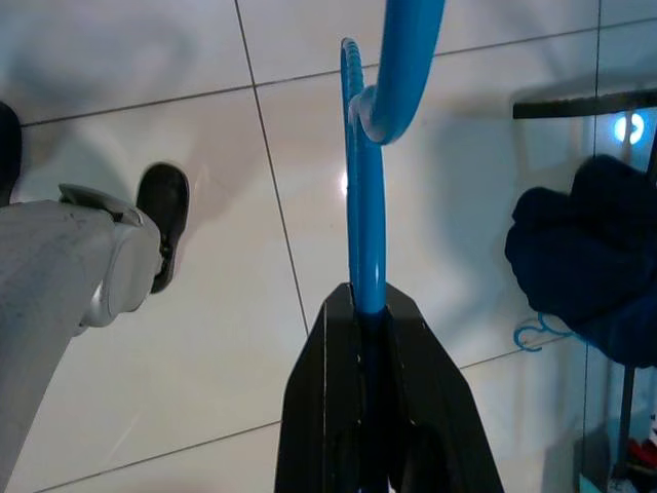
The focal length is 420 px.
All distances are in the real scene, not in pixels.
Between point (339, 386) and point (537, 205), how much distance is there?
0.744 meters

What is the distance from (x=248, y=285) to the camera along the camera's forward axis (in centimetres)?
65.9

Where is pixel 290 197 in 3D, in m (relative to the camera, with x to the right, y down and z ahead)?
(-0.059, -0.065, 0.628)

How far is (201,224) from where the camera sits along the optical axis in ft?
2.023

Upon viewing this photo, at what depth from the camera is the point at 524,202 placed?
2.360ft

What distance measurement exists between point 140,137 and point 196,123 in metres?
0.078

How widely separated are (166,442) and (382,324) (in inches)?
30.84

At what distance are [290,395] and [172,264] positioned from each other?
59.6 cm

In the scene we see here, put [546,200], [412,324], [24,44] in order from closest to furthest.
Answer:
[412,324] < [24,44] < [546,200]

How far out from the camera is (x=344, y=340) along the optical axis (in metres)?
0.076

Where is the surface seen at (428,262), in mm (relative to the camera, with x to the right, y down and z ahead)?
(174, 38, 726)

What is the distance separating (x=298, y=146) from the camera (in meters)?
0.606

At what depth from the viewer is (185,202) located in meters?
0.592

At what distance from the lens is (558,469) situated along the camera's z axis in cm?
95.1

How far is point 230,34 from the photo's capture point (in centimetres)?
54.5

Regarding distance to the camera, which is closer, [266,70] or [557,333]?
[266,70]

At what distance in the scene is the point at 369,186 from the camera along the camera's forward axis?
0.257 ft

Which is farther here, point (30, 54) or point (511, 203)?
point (511, 203)

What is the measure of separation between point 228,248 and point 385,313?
0.575 m

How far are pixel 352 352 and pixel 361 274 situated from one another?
0.016 metres

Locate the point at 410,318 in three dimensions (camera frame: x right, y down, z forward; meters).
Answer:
(0.016, 0.015, 0.081)

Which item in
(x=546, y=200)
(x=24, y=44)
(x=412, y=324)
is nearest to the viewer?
(x=412, y=324)

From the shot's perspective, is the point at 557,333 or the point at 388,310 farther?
the point at 557,333
